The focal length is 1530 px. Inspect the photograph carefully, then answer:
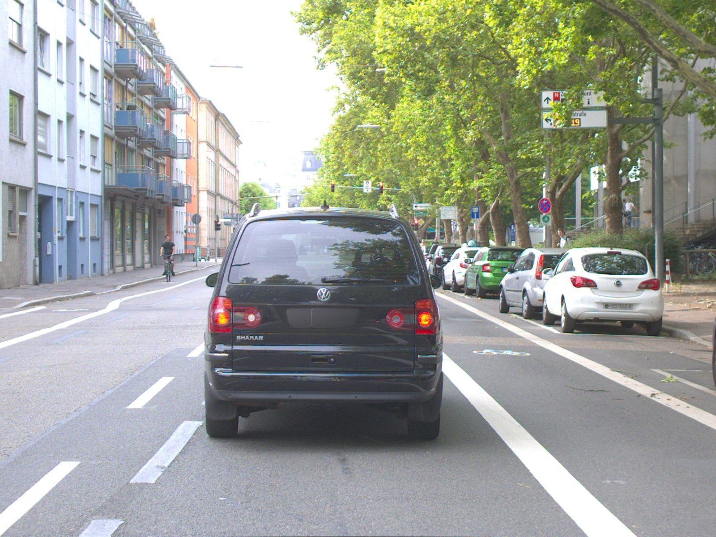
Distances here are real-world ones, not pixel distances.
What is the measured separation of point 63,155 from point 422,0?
43.9 feet

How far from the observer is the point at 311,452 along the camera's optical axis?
1089cm

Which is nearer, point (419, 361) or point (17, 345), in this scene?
point (419, 361)

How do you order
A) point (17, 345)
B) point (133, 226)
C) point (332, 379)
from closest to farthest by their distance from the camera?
point (332, 379)
point (17, 345)
point (133, 226)

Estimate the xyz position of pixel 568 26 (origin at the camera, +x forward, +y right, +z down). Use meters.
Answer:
(39.54, 5.42, -6.20)

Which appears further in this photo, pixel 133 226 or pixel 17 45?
pixel 133 226

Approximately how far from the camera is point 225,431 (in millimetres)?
10771

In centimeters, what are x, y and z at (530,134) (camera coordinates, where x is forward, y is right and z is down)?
(6252, 702, -544)

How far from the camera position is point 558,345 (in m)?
22.6

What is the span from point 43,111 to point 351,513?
4172 centimetres

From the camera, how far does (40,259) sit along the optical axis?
162 feet

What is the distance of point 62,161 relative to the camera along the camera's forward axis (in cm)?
5212

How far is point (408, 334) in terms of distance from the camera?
10349mm

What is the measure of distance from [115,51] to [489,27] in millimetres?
26104

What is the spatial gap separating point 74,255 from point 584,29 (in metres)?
23.8

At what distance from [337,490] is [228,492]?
2.16 feet

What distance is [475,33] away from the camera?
4318 centimetres

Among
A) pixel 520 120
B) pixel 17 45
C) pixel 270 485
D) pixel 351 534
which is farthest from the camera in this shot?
pixel 520 120

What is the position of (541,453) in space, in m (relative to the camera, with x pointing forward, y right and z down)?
(11.04, 1.32, 1.32)

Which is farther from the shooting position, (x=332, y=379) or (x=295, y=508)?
(x=332, y=379)

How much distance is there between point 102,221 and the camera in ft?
200

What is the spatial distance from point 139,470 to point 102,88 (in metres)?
52.2

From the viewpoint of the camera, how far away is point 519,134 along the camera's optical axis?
67.0m
